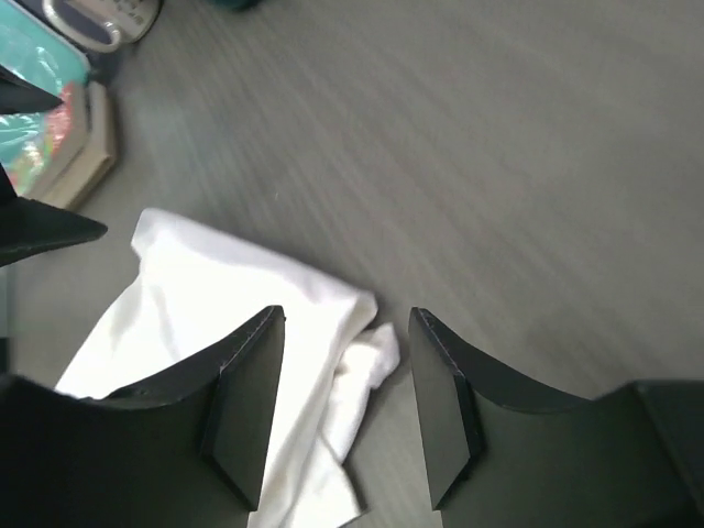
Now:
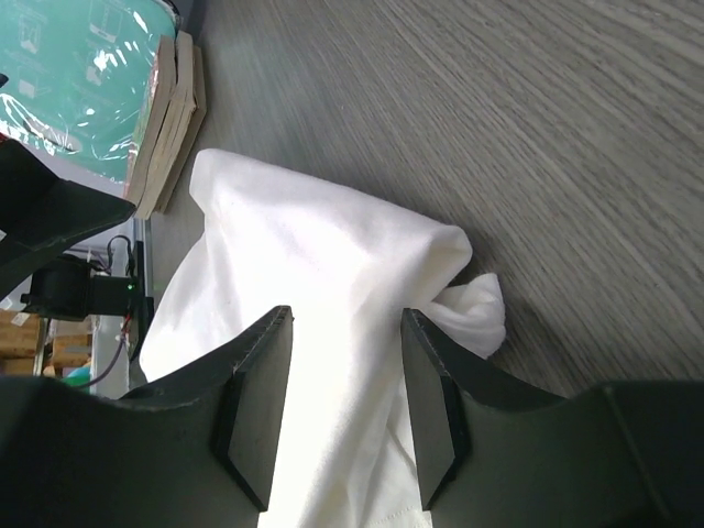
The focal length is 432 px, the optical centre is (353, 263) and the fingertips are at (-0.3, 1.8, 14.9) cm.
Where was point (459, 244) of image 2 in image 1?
[371, 305]
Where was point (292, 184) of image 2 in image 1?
[240, 248]
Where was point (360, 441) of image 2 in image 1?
[298, 437]
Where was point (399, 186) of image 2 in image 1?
[324, 260]
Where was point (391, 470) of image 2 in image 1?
[317, 458]
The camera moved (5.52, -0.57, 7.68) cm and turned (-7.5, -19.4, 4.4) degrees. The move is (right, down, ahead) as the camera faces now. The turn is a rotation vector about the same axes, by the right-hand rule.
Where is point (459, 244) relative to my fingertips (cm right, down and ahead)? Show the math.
In image 1: (371, 305)
Lens distortion: small
With the camera's turn undone = (371, 305) rotated by (7.5, 19.4, -4.4) degrees = (527, 241)
Disparity in x = 527 - 459 = 68 px
Pixels from centre = 527 - 353 = 174 px
Depth = (focal length * move right - pixels from centre * move ahead) / disparity = (432 * 5.52 - 174 * 7.68) / 68 = (2384.64 - 1336.32) / 68 = 1048.32 / 68 = 15.4 cm
Right of the camera = (x - centre x) * depth / focal length = (459 - 353) * 15.4 / 432 = 3.8 cm
Down from the camera = (y - centre y) * depth / focal length = (244 - 263) * 15.4 / 432 = -0.7 cm
From the fingertips = (right, down, depth) - fingertips = (3.8, -0.7, 15.4) - (-0.3, 1.8, 14.9) = (4.1, -2.5, 0.5) cm
Would closing now pinch that exact spot? no
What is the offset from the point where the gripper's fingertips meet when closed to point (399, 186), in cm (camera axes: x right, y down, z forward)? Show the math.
In image 1: (324, 260)
Lens distortion: small
With the camera's turn undone = (324, 260) rotated by (7.5, 19.4, -4.4) degrees = (471, 198)
Disparity in x = 471 - 399 = 72 px
Pixels from centre = 471 - 353 = 118 px
Depth = (focal length * move right - pixels from centre * move ahead) / disparity = (432 * 5.52 - 118 * 7.68) / 72 = (2384.64 - 906.24) / 72 = 1478.4 / 72 = 20.5 cm
Right of the camera = (x - centre x) * depth / focal length = (399 - 353) * 20.5 / 432 = 2.2 cm
Down from the camera = (y - centre y) * depth / focal length = (186 - 263) * 20.5 / 432 = -3.7 cm
From the fingertips = (right, down, depth) - fingertips = (2.2, -3.7, 20.5) - (-0.3, 1.8, 14.9) = (2.5, -5.5, 5.6) cm
Would closing now pinch that exact spot? no
